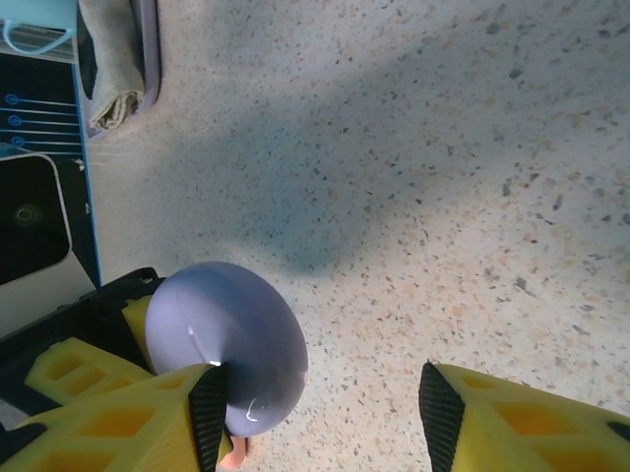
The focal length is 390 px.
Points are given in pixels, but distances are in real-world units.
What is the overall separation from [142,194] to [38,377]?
0.363 m

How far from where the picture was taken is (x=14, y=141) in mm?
668

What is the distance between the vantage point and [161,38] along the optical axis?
13.55 inches

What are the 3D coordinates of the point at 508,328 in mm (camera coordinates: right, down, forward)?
(66, 31, 132)

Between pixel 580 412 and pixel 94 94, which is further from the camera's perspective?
pixel 94 94

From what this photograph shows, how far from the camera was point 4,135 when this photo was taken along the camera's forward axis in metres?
0.660

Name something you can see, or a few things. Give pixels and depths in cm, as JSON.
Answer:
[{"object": "lilac case", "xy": [231, 344], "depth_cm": 9.3}]

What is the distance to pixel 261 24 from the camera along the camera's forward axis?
224mm

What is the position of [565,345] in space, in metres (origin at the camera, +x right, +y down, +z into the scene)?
(0.077, 0.033, 0.119)

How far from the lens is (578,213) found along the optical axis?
11.2cm

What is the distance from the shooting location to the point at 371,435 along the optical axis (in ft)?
0.622

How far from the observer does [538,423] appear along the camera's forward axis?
69 millimetres

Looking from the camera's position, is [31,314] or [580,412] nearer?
[580,412]

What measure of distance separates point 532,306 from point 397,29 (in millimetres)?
116

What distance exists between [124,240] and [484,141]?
504 mm

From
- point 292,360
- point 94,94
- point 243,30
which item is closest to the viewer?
point 292,360

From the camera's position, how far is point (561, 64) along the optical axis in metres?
0.112

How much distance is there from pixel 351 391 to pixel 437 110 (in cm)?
14.0
